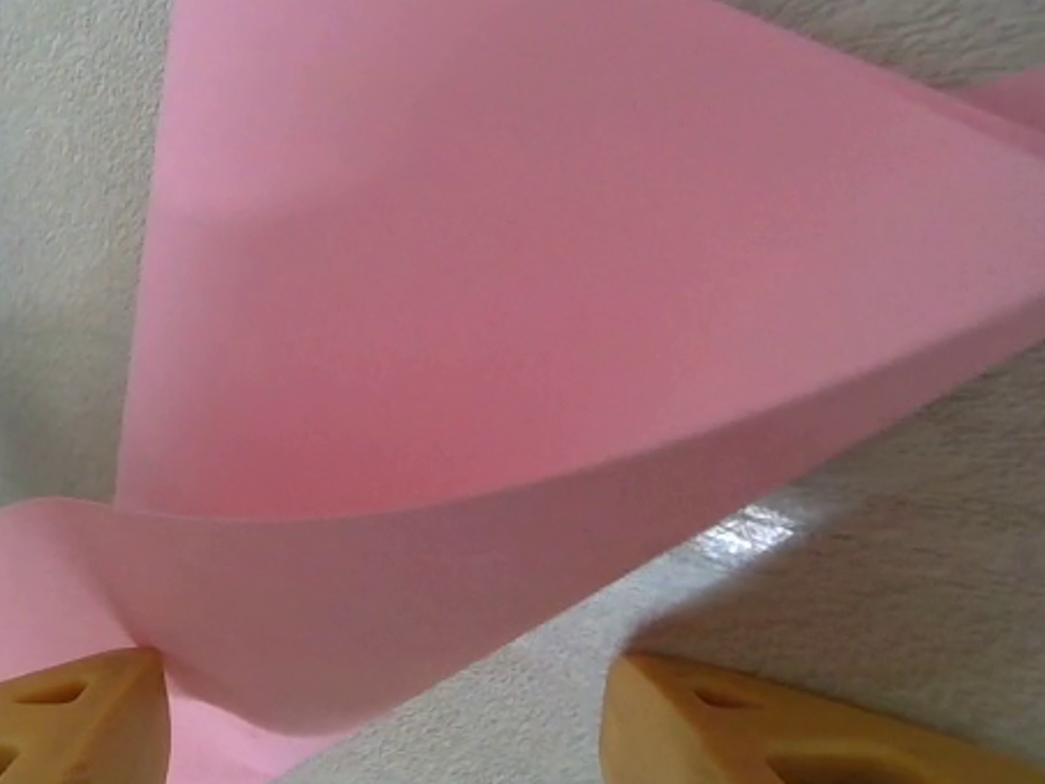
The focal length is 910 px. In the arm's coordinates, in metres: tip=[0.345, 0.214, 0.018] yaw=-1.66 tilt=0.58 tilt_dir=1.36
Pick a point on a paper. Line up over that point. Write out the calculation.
Paper: pixel (535, 320)
Where the gripper would land: (436, 645)
Error right in the image ≈ 0.010 m
Error up in the image ≈ 0.040 m
Image right, in the arm's axes = (cos(yaw), sin(yaw)) = (cos(-1.66), sin(-1.66)) = (-0.089, -0.996)
Image up, in the arm's axes = (-sin(yaw), cos(yaw)) = (0.996, -0.089)
Move = error right × image right + error up × image up = 0.010 × (-0.089, -0.996) + 0.040 × (0.996, -0.089) = (0.039, -0.014) m
Target = tip + move = (0.345, 0.214) + (0.039, -0.014) = (0.384, 0.200) m
Length of the move = √(0.039² + (-0.014)²) = 0.041 m
Lined up to begin with (within 0.02 m)? 0.041 ≥ 0.02, so no
